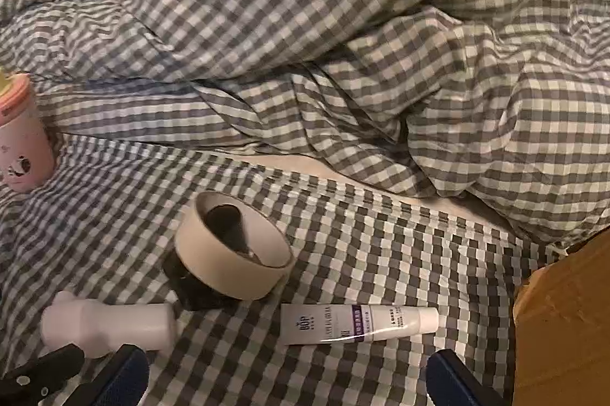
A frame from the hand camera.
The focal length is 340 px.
Q1. For grasp planning: is the width of the tape roll less than 130 mm?
A1. Yes.

Q2. The white tube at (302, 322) stays where it is. Does the pink cup need to move up or down in the image to get there?
A2. down

Q3. In the picture, would the pink cup be moved right or left to get to the tape roll?
A3. right

Q4. The white tube stays where it is. Does the pink cup need to be moved left or right to reach it?
A4. right

